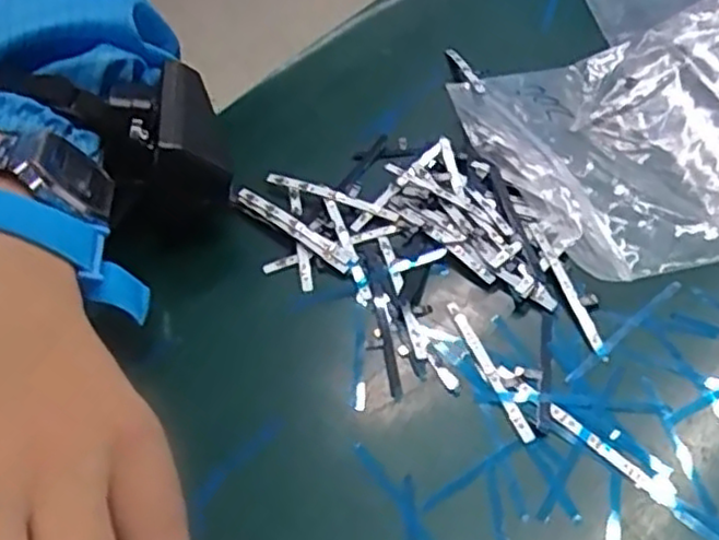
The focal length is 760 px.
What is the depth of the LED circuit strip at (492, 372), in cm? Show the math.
Endpoints: (449, 303), (530, 443)
True size ≈ 5.5 cm
Size in pixels = √((530 - 449)² + (443 - 303)²) = 162 px
Distance = focal length × true size / size in pixels = 760 × 5.5 / 162 = 25.8 cm
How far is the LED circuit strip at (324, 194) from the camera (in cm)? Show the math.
Endpoints: (268, 175), (399, 216)
True size ≈ 5.6 cm
Size in pixels = √((399 - 268)² + (216 - 175)²) = 137 px
Distance = focal length × true size / size in pixels = 760 × 5.6 / 137 = 31.1 cm
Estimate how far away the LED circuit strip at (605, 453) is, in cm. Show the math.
Endpoints: (549, 407), (675, 501)
True size ≈ 4.8 cm
Size in pixels = √((675 - 549)² + (501 - 407)²) = 157 px
Distance = focal length × true size / size in pixels = 760 × 4.8 / 157 = 23.2 cm
